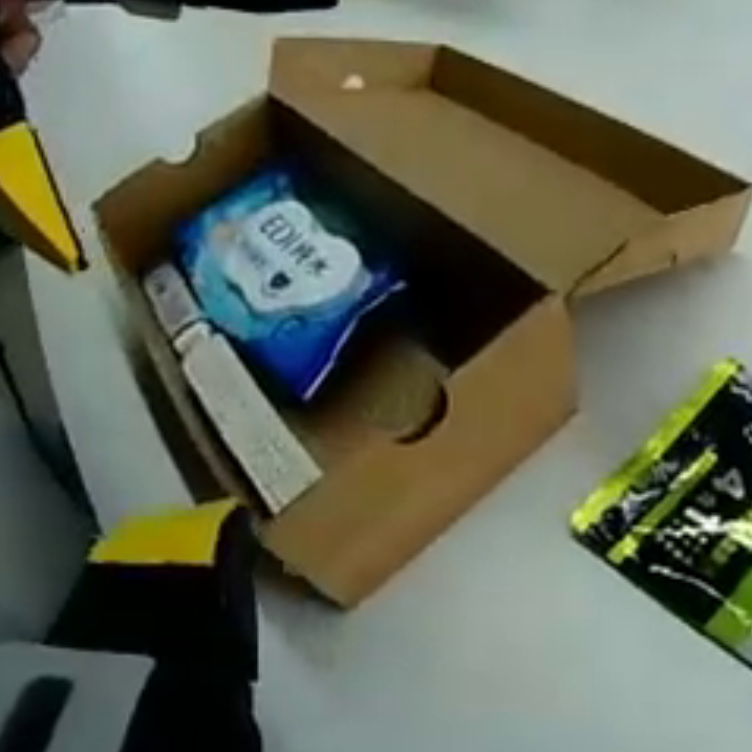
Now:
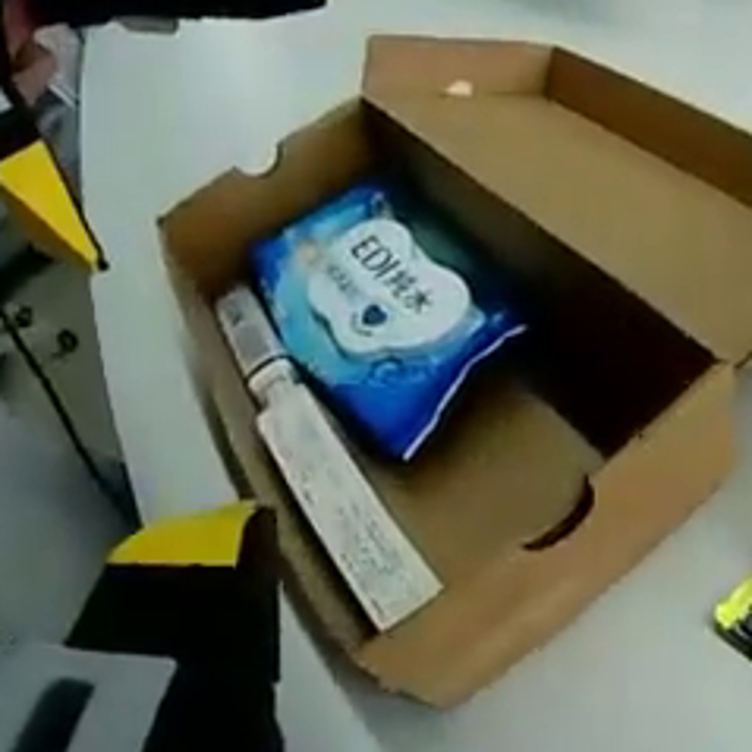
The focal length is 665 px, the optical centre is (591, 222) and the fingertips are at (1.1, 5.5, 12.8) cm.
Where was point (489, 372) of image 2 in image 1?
[376, 322]
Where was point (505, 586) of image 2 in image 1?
[378, 478]
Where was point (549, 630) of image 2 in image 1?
[428, 536]
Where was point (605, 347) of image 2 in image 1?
[469, 295]
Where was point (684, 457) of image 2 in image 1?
[526, 377]
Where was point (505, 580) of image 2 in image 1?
[376, 468]
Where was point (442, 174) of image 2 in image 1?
[337, 158]
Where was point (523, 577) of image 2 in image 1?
[396, 472]
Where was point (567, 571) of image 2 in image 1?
[433, 470]
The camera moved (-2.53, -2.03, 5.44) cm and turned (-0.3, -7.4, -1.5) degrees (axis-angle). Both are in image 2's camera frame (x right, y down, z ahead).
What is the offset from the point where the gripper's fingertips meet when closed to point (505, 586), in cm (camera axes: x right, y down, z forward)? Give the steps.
In image 1: (378, 478)
Lens distortion: too large to triangulate
Depth ≈ 17.9 cm
Right of the camera ≈ -2.6 cm
Down from the camera ≈ 11.1 cm
Offset = (right, down, depth) - fingertips = (-2.6, 11.1, 17.9) - (1.1, 5.5, 12.8) = (-3.7, 5.6, 5.1) cm
Between the fingers? no
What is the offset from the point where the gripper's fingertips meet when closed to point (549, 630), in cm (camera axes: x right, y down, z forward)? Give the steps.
In image 1: (428, 536)
Lens distortion: too large to triangulate
Depth ≈ 22.1 cm
Right of the camera ≈ -1.7 cm
Down from the camera ≈ 15.8 cm
Offset = (right, down, depth) - fingertips = (-1.7, 15.8, 22.1) - (1.1, 5.5, 12.8) = (-2.8, 10.3, 9.3) cm
Between the fingers? no
